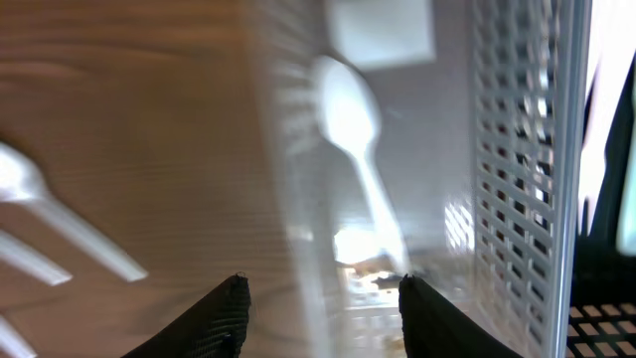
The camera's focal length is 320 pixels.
If the gripper is at the image centre, which way, left or right, must it move in the image to get away from the white handle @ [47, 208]?
a. left b. right
b
Which direction, right or left, in the camera's frame, would you tell someone to slide the white handle so it sits level with the gripper side to side?
a. right b. left
a
